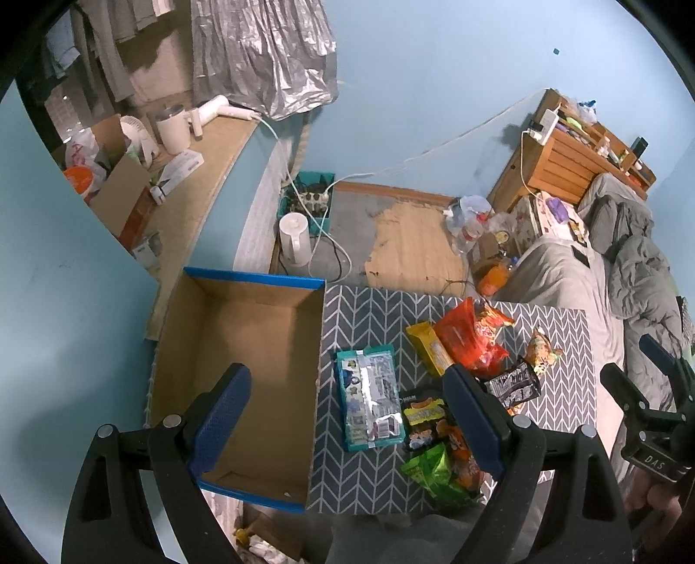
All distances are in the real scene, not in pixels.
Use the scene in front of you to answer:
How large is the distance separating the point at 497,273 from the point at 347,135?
38.64 inches

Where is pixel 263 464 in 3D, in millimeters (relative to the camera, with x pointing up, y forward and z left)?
(-261, 328, 124)

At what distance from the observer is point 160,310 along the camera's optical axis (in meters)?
0.385

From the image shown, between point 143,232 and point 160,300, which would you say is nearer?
point 160,300

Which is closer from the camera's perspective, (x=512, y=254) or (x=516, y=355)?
(x=516, y=355)

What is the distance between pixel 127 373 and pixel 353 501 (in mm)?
412

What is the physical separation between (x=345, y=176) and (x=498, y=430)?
1.495 m

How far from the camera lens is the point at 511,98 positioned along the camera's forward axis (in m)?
0.786

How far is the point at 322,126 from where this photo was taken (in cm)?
109.2

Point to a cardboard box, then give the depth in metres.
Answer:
(243, 343), 0.409 metres

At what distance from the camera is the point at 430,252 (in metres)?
1.351

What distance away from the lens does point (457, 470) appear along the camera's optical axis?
303 mm

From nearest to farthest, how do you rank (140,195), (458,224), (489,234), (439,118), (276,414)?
(276,414), (140,195), (439,118), (489,234), (458,224)

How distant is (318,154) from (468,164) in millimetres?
803

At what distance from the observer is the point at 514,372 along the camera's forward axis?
334mm

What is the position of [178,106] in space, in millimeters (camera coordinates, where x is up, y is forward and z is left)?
(510, 484, 456)

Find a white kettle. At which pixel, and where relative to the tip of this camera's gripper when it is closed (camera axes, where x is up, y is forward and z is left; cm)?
[295,239], offset (24.6, 90.0, 19.9)

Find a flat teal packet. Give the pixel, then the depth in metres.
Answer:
(371,399), 0.373 metres

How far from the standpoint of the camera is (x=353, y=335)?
435 mm

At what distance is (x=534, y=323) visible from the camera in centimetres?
46.2
